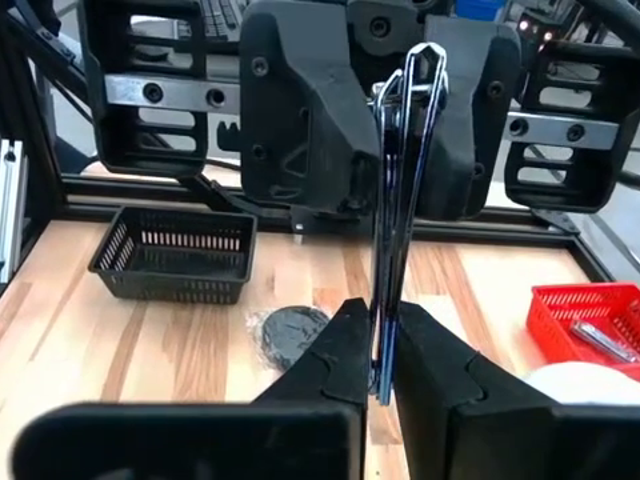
- depth at the spot at pixel (72, 395): 38.1 centimeters
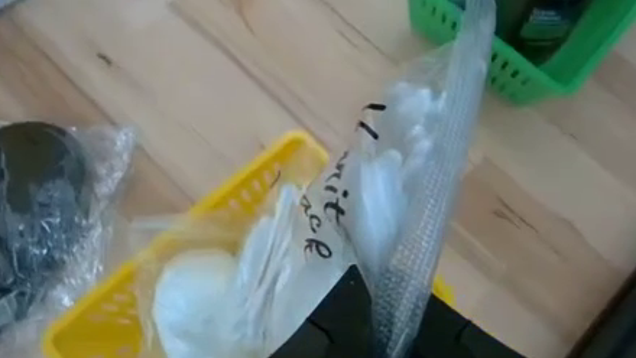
- depth at the spot at pixel (240, 212): 22.8 centimeters
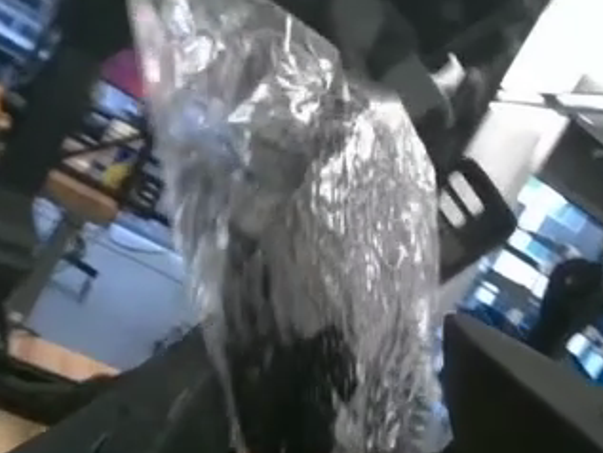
- depth at the spot at pixel (291, 265): 10.1 centimeters
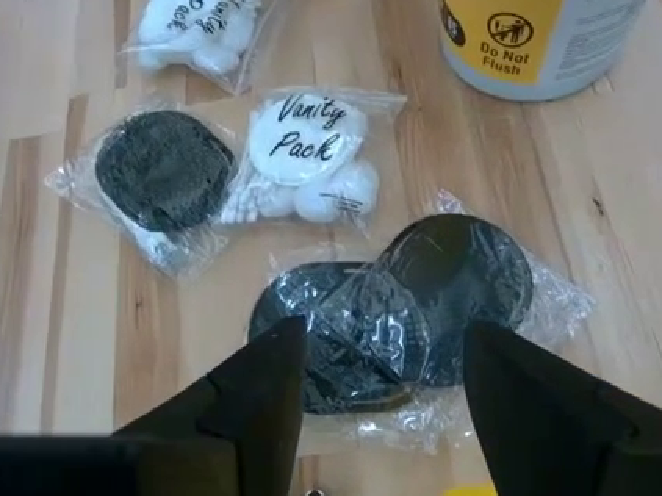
- depth at the spot at pixel (384, 86): 32.1 centimeters
